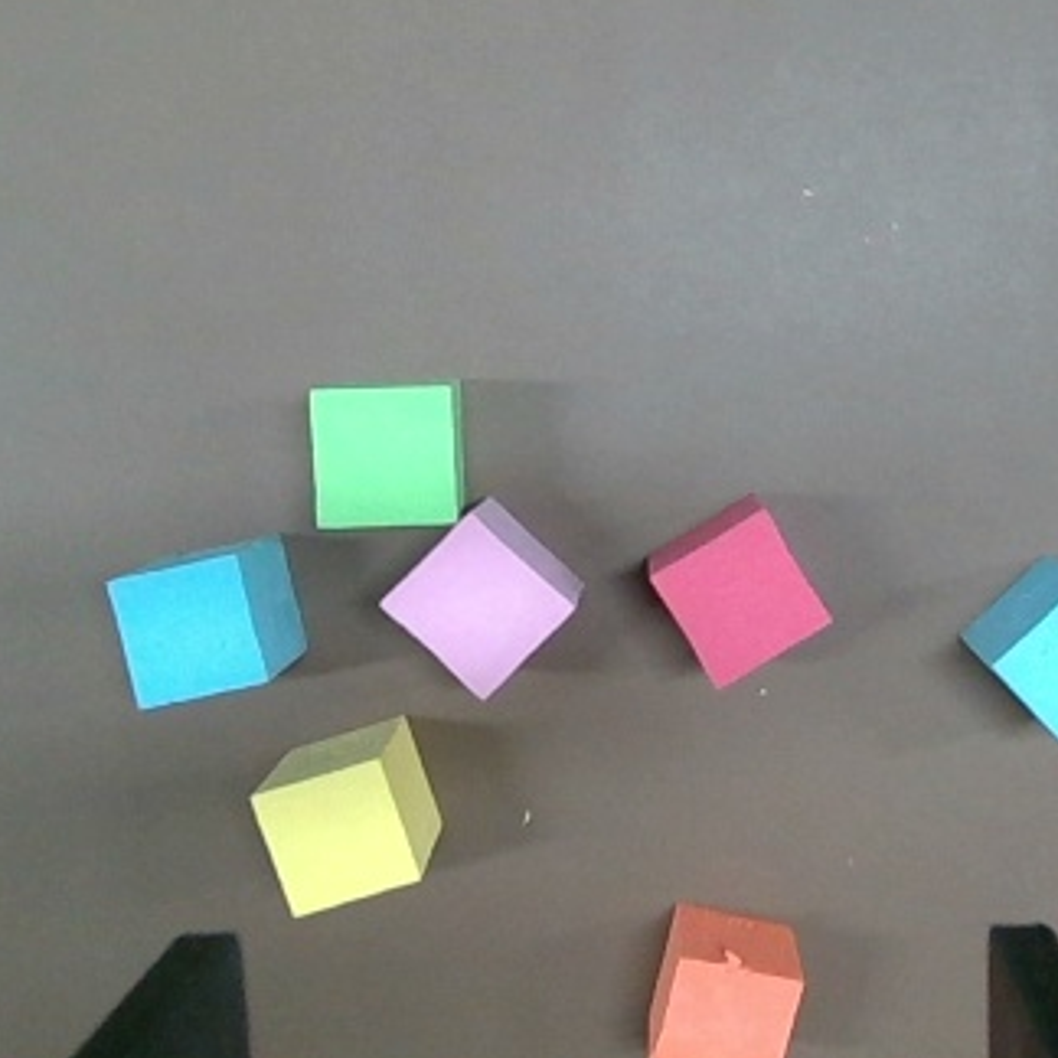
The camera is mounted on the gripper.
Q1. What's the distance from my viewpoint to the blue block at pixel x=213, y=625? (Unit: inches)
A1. approx. 21.3 in

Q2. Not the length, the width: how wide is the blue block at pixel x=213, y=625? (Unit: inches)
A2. approx. 3.1 in

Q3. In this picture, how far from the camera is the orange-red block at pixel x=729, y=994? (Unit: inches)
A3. approx. 22.6 in

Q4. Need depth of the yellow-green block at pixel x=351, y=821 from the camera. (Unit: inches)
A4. approx. 21.8 in

